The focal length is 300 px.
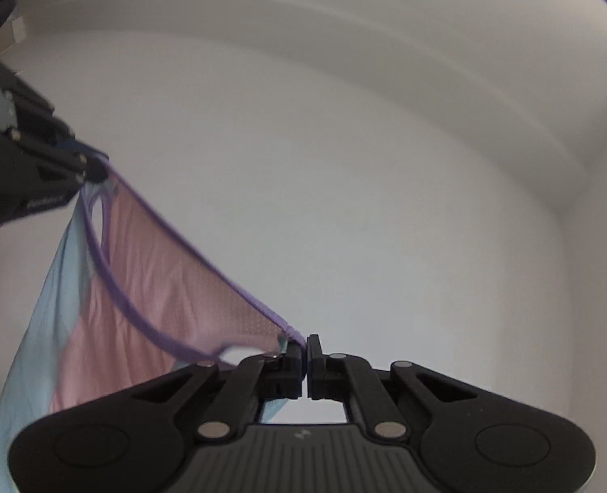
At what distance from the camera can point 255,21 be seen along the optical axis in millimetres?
1103

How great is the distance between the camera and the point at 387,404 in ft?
0.210

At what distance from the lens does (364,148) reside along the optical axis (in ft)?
3.360

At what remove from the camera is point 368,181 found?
95.1 centimetres

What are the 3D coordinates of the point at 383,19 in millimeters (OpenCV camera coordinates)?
(330, -961, 963)

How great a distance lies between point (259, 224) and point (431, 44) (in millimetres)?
1054

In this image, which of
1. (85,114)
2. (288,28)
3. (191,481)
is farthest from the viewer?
(288,28)

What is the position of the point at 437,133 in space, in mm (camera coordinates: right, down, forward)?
(605, -527, 1213)

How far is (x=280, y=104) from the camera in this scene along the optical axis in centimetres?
105.1

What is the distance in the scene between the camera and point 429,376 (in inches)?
3.07

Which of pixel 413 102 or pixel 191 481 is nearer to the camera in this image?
pixel 191 481

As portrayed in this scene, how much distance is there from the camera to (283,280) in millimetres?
722

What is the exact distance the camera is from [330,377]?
93 millimetres

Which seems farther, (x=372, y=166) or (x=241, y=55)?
(x=241, y=55)

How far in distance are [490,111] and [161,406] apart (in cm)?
151.8

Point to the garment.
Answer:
(151, 302)

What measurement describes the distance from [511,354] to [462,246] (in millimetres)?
404

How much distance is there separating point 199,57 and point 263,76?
0.356 metres
